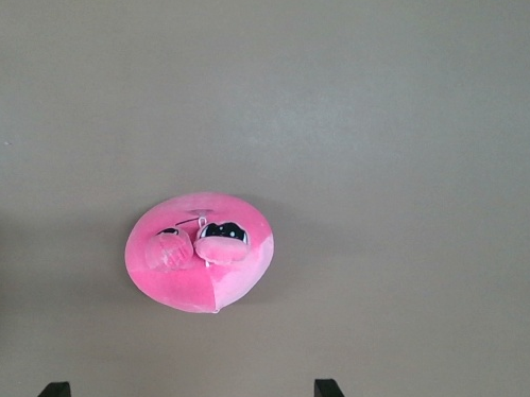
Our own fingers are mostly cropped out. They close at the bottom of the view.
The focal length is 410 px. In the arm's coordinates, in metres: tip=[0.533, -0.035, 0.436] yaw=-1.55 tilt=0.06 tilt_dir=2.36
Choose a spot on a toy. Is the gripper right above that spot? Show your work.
Toy: at (199, 252)
Spot straight below the gripper: (218, 257)
Gap right in the image ≈ -0.021 m
Gap up in the image ≈ 0.005 m
Image right, in the arm's axes = (cos(yaw), sin(yaw)) = (cos(-1.55), sin(-1.55)) = (0.021, -1.000)
Image up, in the arm's axes = (-sin(yaw), cos(yaw)) = (1.000, 0.021)
Move = gap right × image right + gap up × image up = -0.021 × (0.021, -1.000) + 0.005 × (1.000, 0.021) = (0.005, 0.021) m
New position = tip + move = (0.533, -0.035) + (0.005, 0.021) = (0.538, -0.014) m
Length of the move = √(0.005² + 0.021²) = 0.022 m
Lined up (within 0.02 m)? 0.022 ≥ 0.02, so no
